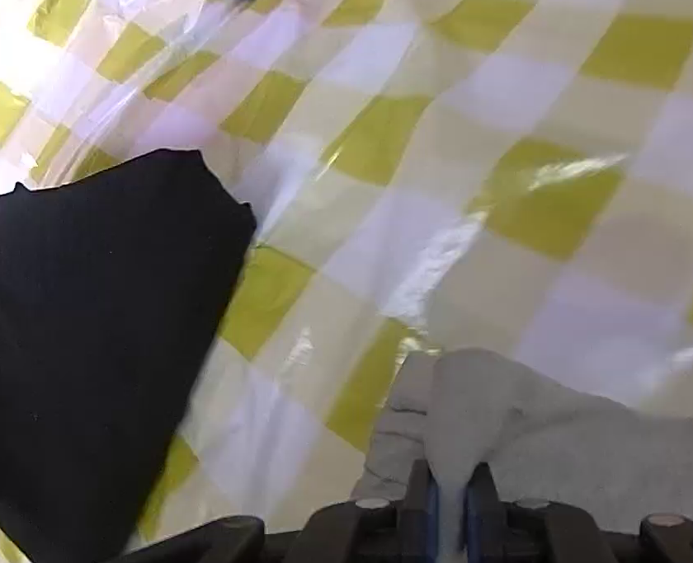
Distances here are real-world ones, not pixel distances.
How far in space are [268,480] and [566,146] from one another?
203mm

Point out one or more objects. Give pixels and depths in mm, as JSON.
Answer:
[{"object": "yellow-green checked sheet", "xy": [620, 105], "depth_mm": 263}, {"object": "folded black garment", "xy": [75, 335], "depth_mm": 325}]

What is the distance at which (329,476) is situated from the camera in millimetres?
242

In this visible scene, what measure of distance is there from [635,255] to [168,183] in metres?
0.240

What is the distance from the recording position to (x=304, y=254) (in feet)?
1.007

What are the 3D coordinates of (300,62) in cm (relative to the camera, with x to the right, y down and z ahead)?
(-3.5, -15.2, 40.4)

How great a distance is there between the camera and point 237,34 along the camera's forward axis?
0.462m

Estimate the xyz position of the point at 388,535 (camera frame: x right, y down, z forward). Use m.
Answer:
(0.006, 0.039, 0.089)

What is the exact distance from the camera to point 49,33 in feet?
1.691

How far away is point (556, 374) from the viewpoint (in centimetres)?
21.7

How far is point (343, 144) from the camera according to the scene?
335 millimetres

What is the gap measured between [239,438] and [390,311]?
9.2 centimetres

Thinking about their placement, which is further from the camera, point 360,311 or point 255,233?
point 255,233

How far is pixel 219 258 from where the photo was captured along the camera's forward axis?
324mm

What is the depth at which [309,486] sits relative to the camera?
244 millimetres

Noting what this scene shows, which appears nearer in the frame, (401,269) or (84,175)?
(401,269)

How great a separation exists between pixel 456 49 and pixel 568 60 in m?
0.070

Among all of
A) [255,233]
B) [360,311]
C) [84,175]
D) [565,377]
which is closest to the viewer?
[565,377]
